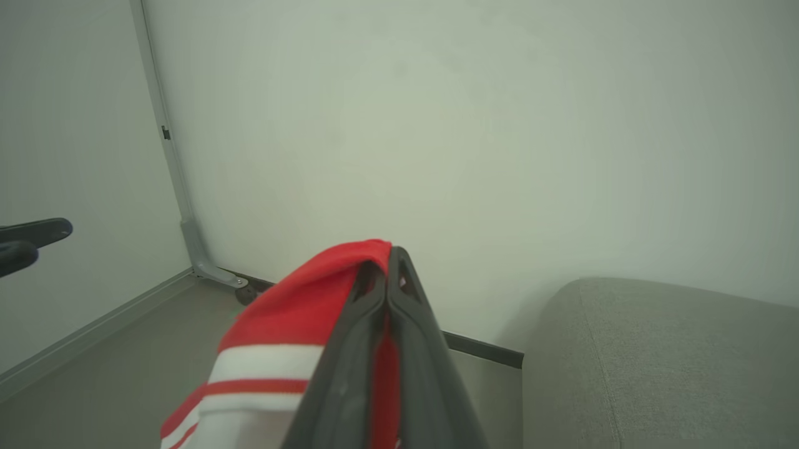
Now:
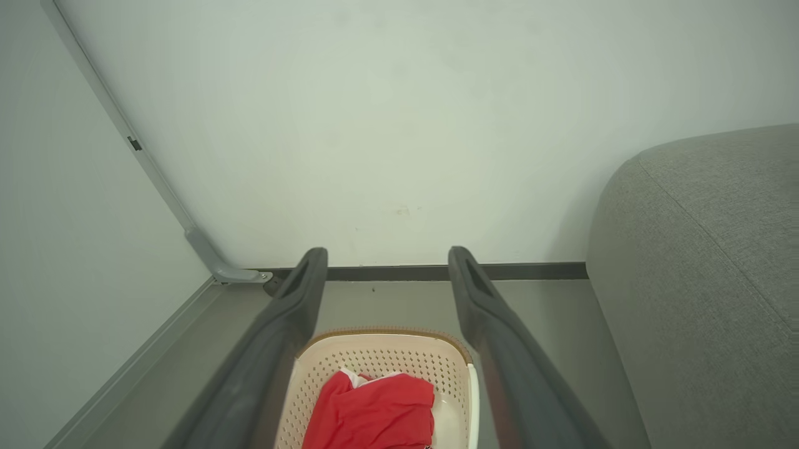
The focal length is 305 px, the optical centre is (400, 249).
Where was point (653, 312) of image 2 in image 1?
[550, 418]
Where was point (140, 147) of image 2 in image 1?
[169, 137]
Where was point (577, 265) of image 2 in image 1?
[518, 355]
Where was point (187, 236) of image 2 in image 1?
[182, 224]
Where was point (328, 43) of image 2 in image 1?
[358, 112]
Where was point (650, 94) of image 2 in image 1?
[603, 233]
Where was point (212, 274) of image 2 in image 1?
[192, 266]
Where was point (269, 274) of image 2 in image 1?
[245, 282]
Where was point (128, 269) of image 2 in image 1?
[117, 240]
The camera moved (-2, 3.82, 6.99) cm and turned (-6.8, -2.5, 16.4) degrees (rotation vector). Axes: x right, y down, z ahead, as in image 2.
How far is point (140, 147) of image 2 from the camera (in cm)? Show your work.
Same point in image 1: (169, 137)
Lens distortion: too large to triangulate
Estimated depth ≈ 73.2 cm
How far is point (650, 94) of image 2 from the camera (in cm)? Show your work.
Same point in image 1: (603, 233)
Lens distortion: too large to triangulate
Estimated depth ≈ 44.2 cm
